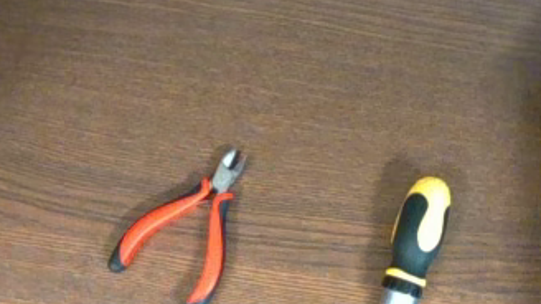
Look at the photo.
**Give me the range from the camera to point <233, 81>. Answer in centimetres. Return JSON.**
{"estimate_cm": 38.1}

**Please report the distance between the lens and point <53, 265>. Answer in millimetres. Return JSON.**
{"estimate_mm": 340}

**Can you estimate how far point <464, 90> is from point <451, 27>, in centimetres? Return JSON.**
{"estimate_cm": 5.0}

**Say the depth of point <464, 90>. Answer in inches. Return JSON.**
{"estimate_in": 14.9}

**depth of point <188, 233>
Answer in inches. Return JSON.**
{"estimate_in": 13.6}

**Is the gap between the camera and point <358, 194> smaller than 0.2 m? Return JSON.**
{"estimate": false}

